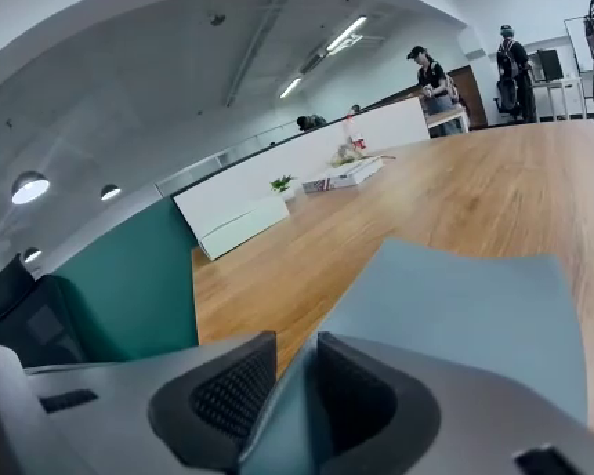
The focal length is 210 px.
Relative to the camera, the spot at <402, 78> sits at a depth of 3.53 m.
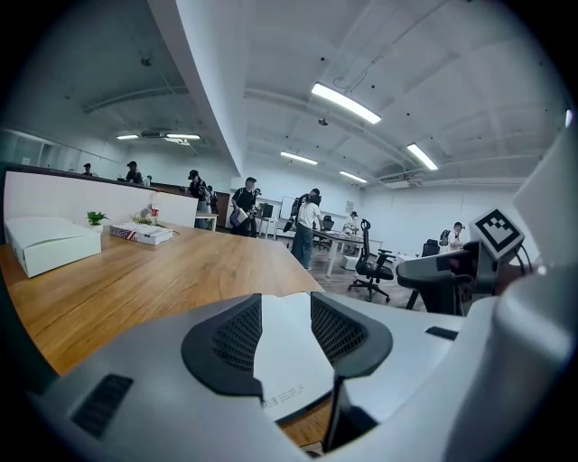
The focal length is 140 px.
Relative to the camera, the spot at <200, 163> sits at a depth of 4.18 m.
